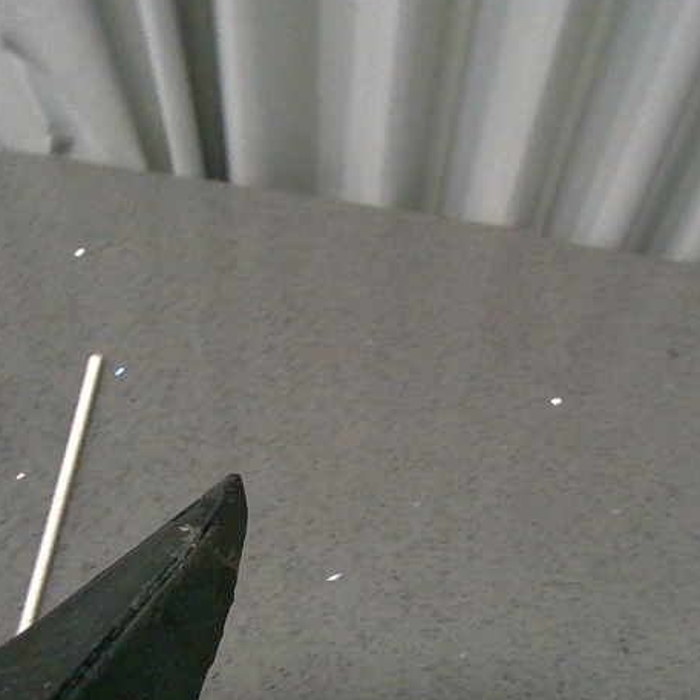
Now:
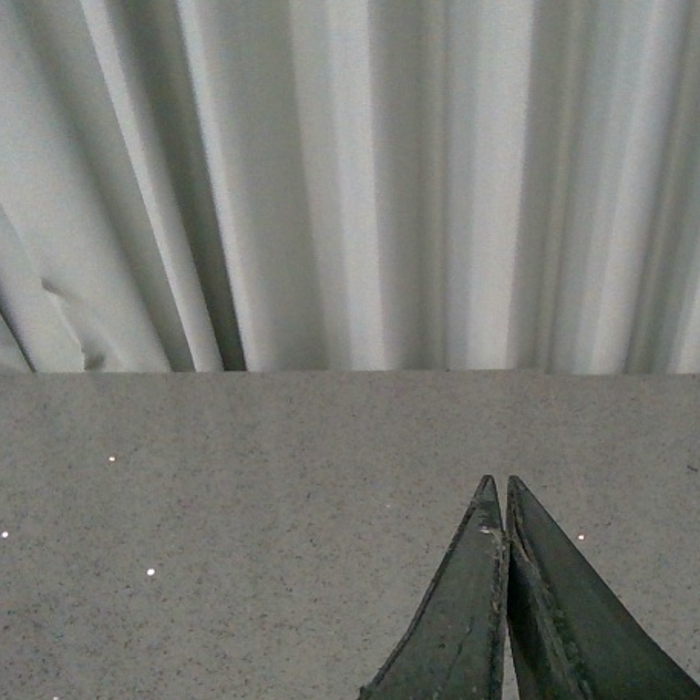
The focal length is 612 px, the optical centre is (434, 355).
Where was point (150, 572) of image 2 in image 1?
[120, 371]
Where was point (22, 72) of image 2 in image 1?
out of view
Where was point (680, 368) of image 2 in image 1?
[678, 254]
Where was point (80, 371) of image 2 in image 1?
[45, 153]
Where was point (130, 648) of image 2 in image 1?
[97, 441]
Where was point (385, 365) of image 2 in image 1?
[379, 201]
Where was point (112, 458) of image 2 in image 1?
[80, 252]
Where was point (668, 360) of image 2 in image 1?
[667, 245]
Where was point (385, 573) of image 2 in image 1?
[359, 406]
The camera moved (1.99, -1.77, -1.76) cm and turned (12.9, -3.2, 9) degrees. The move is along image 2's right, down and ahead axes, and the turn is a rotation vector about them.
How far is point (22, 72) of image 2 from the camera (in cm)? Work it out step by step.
In image 1: out of view, so can't triangulate
Depth by eye ≈ 48.6 cm
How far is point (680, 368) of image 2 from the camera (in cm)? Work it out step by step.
In image 1: (678, 254)
Lens distortion: small
With the camera's turn undone = (678, 254) rotated by (-12.9, 3.2, -9) degrees = (705, 352)
Shift in x = 705 - 680 = 25 px
Pixels from centre = 705 - 434 = 271 px
Depth = (focal length · move right - pixels from centre · move ahead) / shift = (612 · 1.99 - 271 · (-1.76)) / 25 = (1217.88 - (-476.96)) / 25 = 1694.84 / 25 = 67.8 cm
